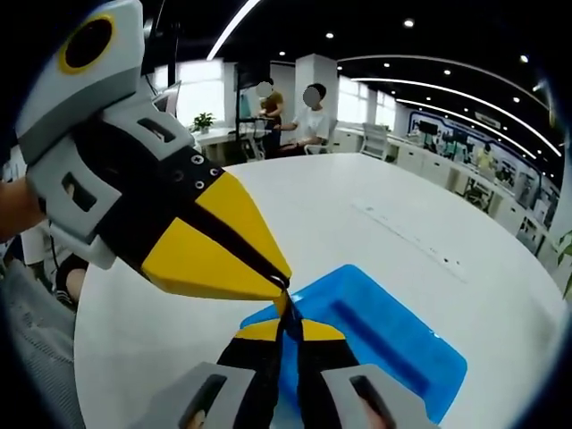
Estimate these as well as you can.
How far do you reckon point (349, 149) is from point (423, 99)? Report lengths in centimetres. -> 395.6cm
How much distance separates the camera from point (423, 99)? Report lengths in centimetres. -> 350.5cm
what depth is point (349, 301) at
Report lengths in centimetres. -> 18.5cm
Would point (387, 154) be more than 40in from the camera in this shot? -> yes
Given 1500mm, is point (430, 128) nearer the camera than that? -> no
